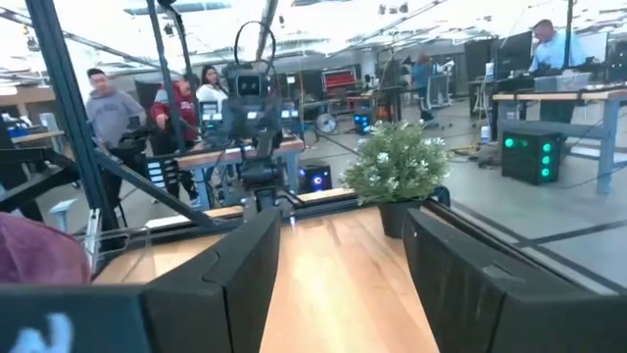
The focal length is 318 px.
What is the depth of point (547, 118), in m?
2.85
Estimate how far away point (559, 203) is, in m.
2.26
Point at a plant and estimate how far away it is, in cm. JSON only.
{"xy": [402, 168], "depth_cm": 54.1}
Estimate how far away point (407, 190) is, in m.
0.55
